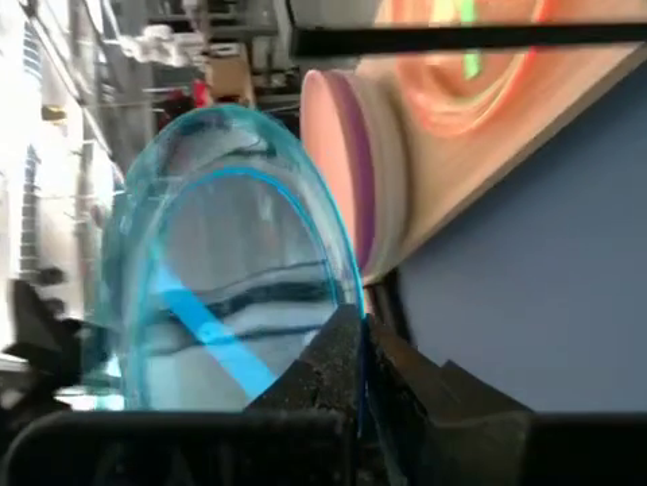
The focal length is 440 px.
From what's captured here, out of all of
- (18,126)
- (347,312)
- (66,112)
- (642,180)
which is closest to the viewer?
(347,312)

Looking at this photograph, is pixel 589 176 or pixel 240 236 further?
pixel 589 176

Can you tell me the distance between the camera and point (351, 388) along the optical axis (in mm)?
66

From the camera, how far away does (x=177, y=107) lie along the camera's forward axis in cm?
427.9

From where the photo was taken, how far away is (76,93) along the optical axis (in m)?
4.062

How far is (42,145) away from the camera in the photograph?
148.07 inches

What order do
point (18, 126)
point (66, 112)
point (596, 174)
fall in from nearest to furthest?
point (596, 174) → point (18, 126) → point (66, 112)

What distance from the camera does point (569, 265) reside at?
0.269 m

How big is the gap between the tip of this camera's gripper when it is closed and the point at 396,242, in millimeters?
266

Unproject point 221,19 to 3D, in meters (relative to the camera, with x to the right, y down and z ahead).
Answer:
(-0.789, -1.721, 3.335)

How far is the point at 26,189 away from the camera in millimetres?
3614

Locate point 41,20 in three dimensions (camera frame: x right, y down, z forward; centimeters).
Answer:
(-251.0, -196.8, 376.9)

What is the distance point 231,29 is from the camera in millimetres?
3172

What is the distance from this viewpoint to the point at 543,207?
0.933ft

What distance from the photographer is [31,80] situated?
12.155 ft

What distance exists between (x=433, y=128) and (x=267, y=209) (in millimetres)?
205

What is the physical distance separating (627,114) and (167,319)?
9.31 inches

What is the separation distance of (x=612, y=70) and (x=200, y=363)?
0.646ft

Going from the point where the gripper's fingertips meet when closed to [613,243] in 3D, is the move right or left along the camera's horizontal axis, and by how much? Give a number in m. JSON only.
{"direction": "right", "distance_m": 0.148}

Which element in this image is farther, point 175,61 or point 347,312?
point 175,61

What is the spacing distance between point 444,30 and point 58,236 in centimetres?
441.0

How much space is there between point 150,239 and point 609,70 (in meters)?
0.194

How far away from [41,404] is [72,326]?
0.053m

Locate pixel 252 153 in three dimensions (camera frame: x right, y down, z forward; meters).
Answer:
(-0.024, -0.031, 0.149)

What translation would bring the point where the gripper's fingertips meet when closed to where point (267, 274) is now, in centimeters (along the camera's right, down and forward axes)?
(-2.6, -0.8, 3.7)

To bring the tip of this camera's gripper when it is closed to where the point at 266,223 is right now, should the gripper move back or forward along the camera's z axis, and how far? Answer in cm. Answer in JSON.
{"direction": "forward", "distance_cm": 4.0}

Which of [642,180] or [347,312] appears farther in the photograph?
[642,180]
